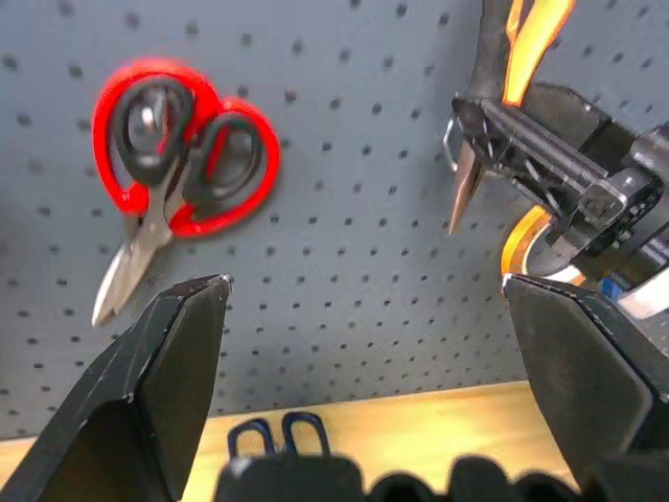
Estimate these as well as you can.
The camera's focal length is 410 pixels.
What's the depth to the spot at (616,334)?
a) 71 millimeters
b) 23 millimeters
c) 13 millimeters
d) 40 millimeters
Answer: a
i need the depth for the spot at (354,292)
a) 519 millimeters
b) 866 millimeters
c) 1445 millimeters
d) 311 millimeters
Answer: d
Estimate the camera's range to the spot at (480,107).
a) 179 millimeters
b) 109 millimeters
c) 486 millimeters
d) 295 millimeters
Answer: a
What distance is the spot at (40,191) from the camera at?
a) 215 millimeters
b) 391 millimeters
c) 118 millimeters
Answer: a
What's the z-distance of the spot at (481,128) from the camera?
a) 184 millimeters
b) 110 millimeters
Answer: a
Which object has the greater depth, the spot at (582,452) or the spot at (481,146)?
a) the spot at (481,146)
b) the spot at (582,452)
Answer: a
